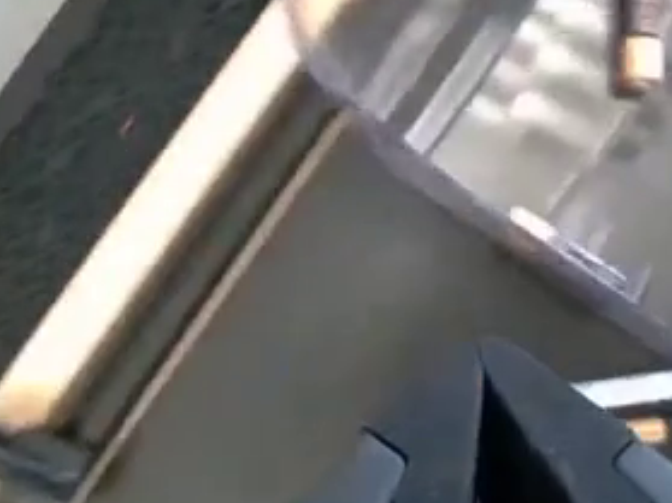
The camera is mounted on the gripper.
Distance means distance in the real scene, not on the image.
Straight-line distance, the spot at 54,417 to the spot at 46,58: 38.7 centimetres.
The range from the camera to the spot at 316,391 is 28.9 centimetres.
Measured from the camera, the farther of the spot at 46,58 and the spot at 242,188 is the spot at 46,58.
Measured point to point, the spot at 242,188 and the spot at 528,44 are 12.1 centimetres apart.
The distance between the camera and the spot at 528,44 comes out to 29.0 centimetres.
Seen from the camera, the spot at 54,417 lies at a depth of 27.4 centimetres.
The range from the camera to the spot at 391,244 is 29.1 centimetres.
